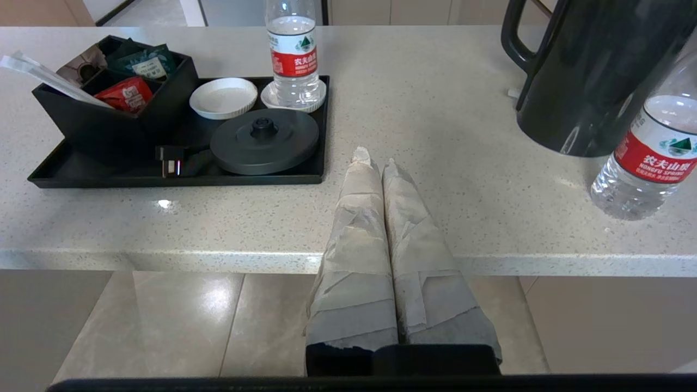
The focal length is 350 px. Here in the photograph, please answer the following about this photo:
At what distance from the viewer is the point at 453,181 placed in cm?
40.7

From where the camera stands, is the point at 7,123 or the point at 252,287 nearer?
the point at 7,123

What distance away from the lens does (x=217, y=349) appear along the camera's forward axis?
1.113m

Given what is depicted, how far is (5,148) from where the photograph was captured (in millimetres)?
432

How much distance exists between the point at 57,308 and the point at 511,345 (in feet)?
4.776

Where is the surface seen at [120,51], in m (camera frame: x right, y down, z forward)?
(-0.323, -0.205, 0.486)

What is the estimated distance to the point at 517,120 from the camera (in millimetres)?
481

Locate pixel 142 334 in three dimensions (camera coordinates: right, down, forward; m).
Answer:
(-0.690, 0.455, 1.147)

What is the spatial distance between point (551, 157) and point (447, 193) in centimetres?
15.4

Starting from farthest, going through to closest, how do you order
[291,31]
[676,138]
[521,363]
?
1. [521,363]
2. [291,31]
3. [676,138]

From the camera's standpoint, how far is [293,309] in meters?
1.197

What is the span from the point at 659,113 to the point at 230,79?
1.666 feet

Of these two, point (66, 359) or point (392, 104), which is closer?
point (392, 104)

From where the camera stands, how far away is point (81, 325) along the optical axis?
1.204m

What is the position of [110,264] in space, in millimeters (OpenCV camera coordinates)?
(-243, 69, 351)

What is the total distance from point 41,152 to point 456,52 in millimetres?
641

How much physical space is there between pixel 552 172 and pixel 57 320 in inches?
56.64

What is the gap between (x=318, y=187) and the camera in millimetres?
398

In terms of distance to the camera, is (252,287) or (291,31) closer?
(291,31)

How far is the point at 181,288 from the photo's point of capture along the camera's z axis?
125.0cm

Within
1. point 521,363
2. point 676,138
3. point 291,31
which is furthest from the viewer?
point 521,363

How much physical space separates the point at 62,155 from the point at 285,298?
2.974ft

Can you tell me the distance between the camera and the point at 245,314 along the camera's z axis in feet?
3.891
